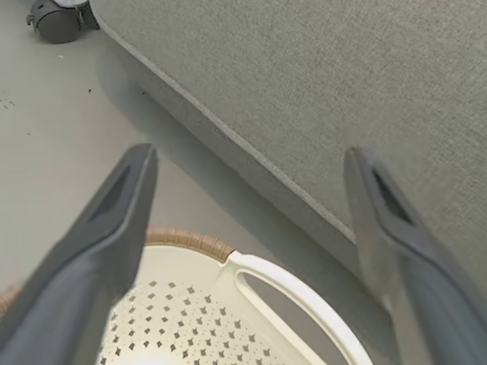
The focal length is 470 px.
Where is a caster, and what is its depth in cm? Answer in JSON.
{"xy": [55, 20], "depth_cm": 58.9}
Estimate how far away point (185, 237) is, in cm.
28.4
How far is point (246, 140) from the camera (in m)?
0.397
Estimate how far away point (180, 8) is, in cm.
37.6
